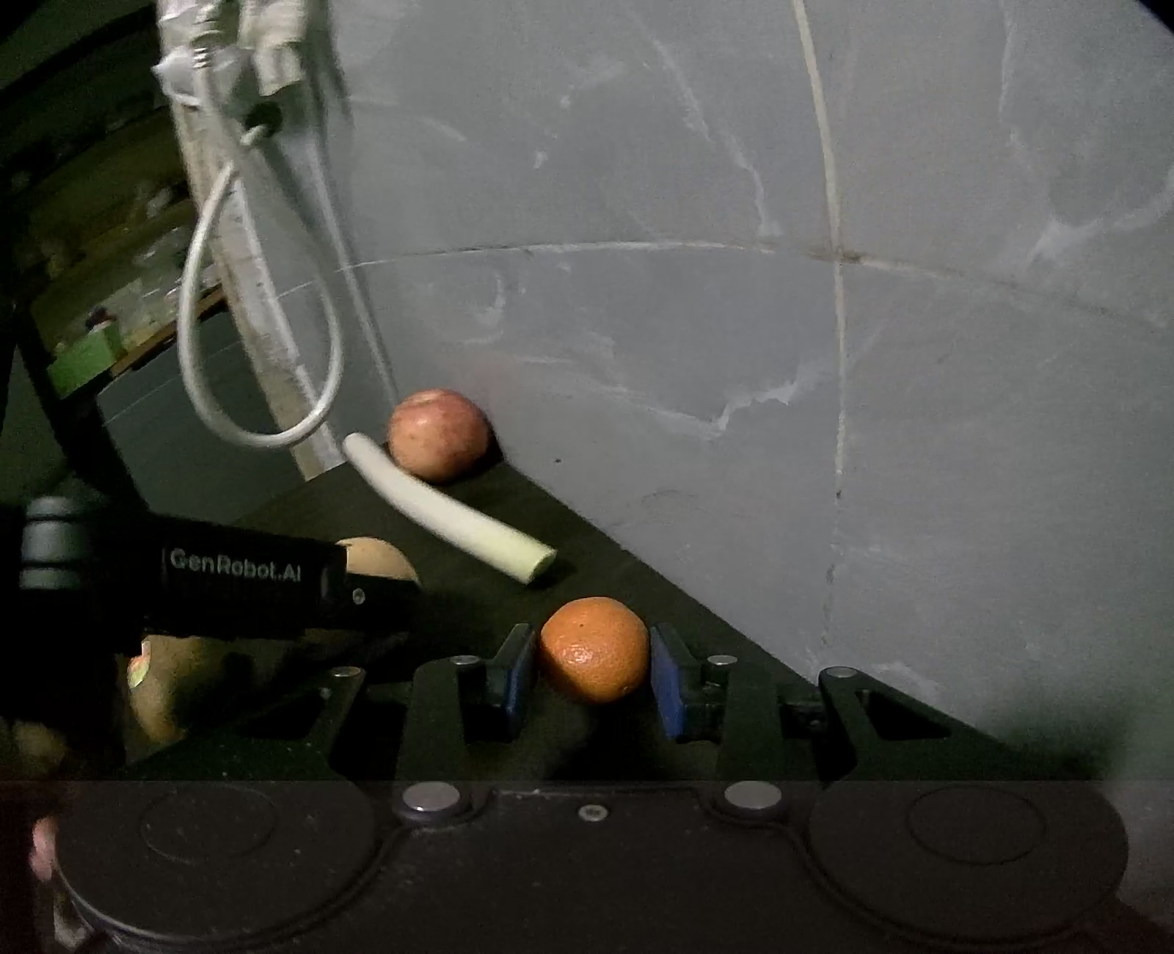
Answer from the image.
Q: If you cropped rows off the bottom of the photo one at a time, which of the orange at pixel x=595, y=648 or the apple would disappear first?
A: the orange
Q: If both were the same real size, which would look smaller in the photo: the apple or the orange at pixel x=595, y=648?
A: the apple
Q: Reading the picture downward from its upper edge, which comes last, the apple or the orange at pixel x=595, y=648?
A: the orange
